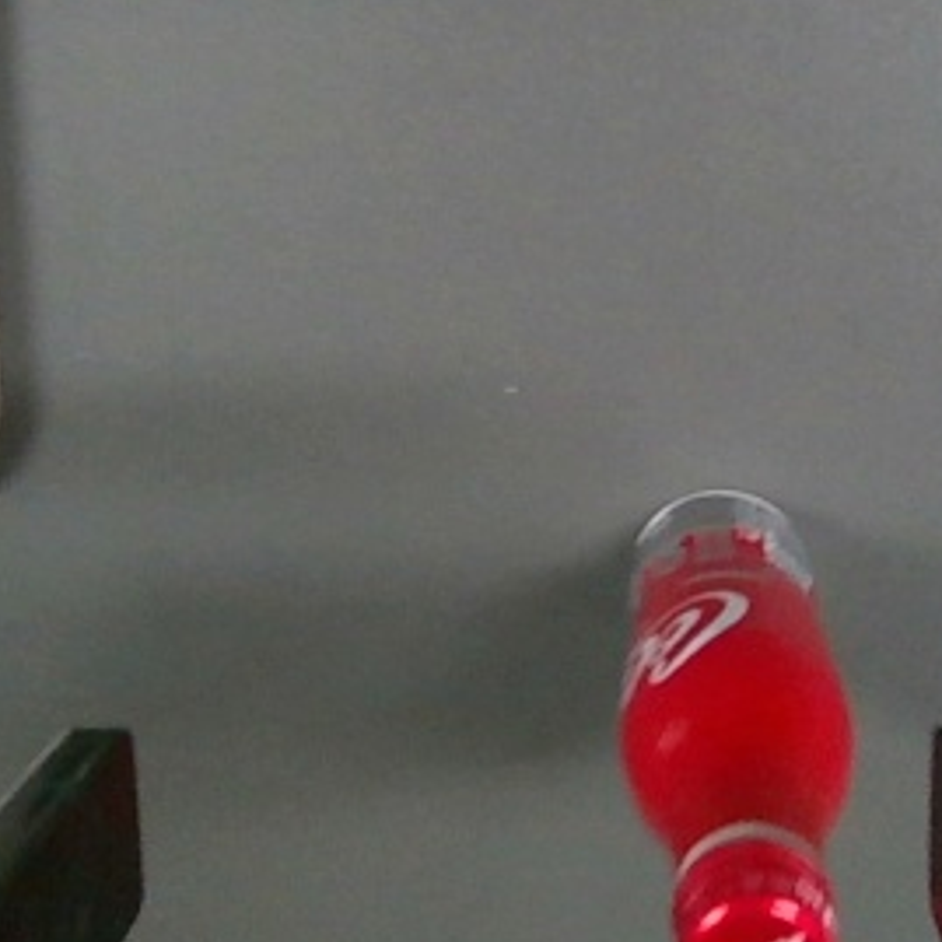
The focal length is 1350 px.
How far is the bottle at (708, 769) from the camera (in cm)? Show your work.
Physical span: about 4.6 cm
Edges: (631, 789), (848, 735)
Span in the image = sqrt((848 - 631)^2 + (789 - 735)^2) = 224 px
Distance from the camera = focal length * physical span / span in the image = 1350 * 4.6 / 224 = 27.7 cm
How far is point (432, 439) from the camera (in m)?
0.393
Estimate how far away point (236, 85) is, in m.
0.378
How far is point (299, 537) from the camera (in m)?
0.397
